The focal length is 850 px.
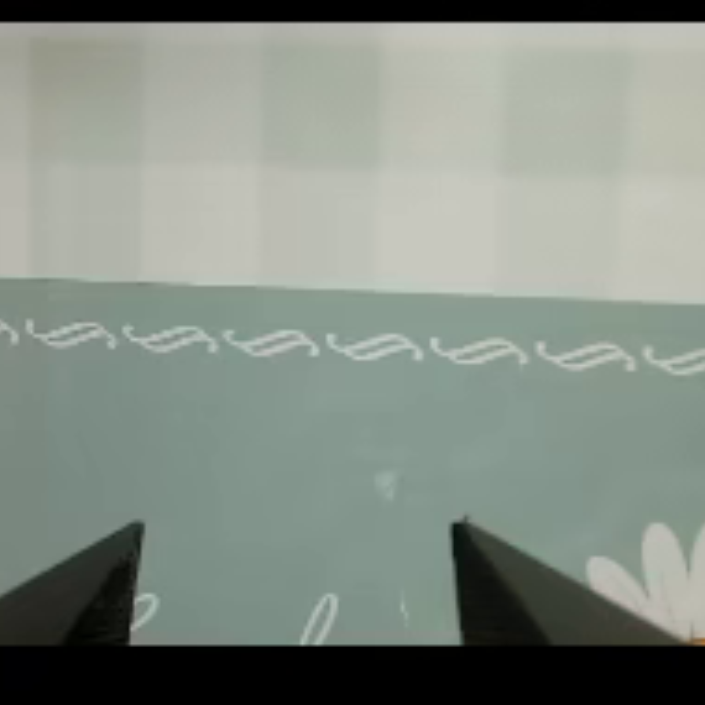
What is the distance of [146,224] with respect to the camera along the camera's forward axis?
0.29 metres

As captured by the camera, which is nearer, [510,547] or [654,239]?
[510,547]

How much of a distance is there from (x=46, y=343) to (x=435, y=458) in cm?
14.4

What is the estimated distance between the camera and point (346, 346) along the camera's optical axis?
11.70 inches

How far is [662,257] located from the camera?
295 mm

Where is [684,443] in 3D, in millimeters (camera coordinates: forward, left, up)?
(301, -114, -31)

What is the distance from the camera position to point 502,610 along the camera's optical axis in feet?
0.54

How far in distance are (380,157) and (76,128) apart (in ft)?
0.34

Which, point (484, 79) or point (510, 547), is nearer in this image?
point (510, 547)

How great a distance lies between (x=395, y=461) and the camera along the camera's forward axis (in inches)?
11.84

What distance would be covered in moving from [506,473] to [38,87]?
8.26 inches

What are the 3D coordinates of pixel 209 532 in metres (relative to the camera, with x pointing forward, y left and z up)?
(0.302, 0.051, -0.065)

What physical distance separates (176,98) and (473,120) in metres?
0.10

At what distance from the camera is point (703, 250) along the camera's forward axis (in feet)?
0.97

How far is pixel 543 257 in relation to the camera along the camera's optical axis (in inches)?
11.61

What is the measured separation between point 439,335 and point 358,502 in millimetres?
66

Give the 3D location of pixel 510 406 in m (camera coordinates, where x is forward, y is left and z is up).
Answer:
(0.299, -0.054, -0.019)

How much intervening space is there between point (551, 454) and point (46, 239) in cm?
19.2

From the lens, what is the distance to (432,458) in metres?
0.30

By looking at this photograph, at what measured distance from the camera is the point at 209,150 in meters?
0.29
